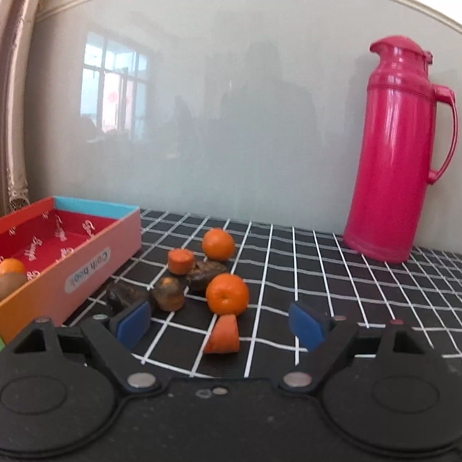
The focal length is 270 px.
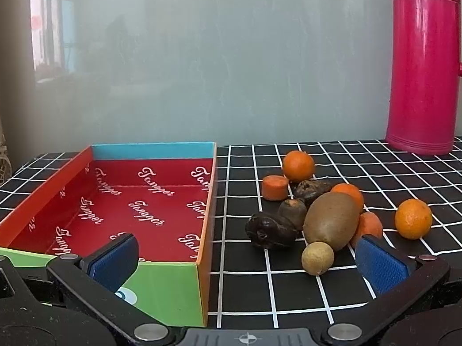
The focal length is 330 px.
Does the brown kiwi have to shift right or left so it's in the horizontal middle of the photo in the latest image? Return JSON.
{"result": "left"}
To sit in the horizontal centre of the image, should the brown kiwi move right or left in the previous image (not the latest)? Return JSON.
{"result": "right"}
